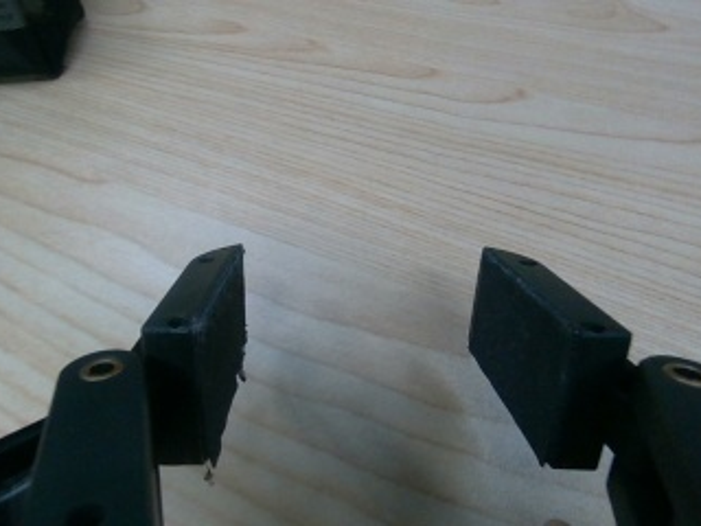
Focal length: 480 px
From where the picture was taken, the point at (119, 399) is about 5.8 cm away.
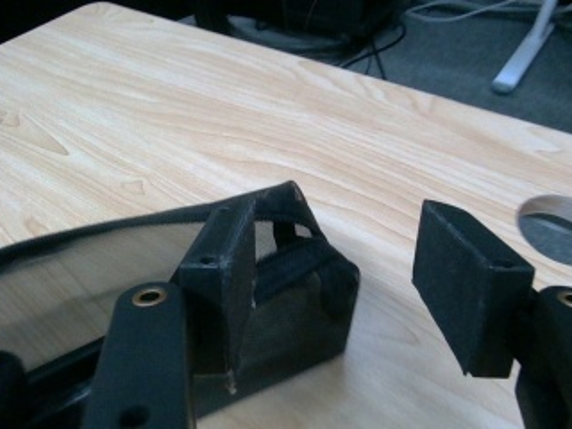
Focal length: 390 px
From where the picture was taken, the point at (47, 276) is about 18.4 cm away.
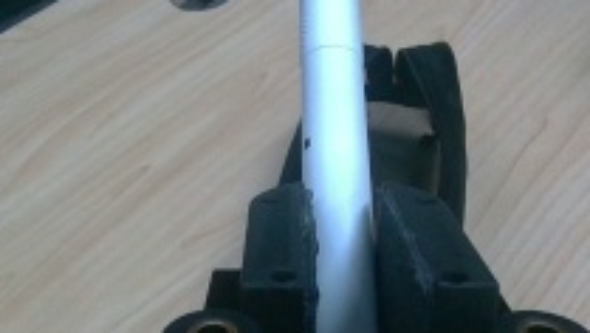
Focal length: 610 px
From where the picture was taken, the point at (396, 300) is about 8.8 cm away.
